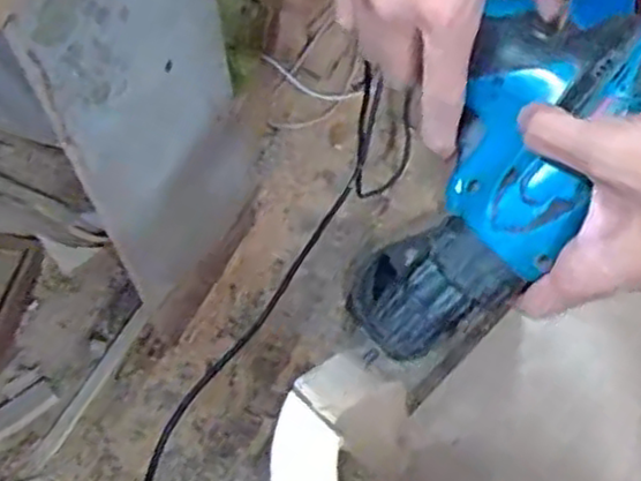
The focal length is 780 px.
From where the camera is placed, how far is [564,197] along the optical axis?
1.037ft

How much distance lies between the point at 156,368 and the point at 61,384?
0.354 ft

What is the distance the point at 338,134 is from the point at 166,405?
43.4 cm

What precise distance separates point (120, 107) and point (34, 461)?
44.7 centimetres

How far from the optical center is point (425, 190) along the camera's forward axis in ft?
3.349

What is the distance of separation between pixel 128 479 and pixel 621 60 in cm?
71.4

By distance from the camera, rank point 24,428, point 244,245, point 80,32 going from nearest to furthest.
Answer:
point 80,32, point 24,428, point 244,245

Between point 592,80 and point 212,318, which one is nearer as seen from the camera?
point 592,80

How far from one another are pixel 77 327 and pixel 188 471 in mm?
222

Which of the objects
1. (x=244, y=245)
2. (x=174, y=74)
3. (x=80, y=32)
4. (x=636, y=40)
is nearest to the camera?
(x=636, y=40)

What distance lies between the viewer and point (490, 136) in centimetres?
34.0

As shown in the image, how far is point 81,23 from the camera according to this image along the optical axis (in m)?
0.536

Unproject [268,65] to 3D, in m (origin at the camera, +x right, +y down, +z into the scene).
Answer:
(-0.074, -0.246, 1.094)

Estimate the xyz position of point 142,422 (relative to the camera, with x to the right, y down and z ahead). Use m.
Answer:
(-0.200, 0.205, 0.881)

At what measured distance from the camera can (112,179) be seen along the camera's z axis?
0.649 m

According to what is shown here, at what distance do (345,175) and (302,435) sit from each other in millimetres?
736

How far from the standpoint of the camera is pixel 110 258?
3.167 ft

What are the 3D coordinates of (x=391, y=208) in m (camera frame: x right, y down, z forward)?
(0.092, -0.042, 1.015)

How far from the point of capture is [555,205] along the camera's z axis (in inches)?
12.51

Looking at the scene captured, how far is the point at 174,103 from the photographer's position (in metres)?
0.685

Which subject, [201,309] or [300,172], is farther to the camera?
[300,172]

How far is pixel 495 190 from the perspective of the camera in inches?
12.97

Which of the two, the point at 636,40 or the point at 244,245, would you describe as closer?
the point at 636,40
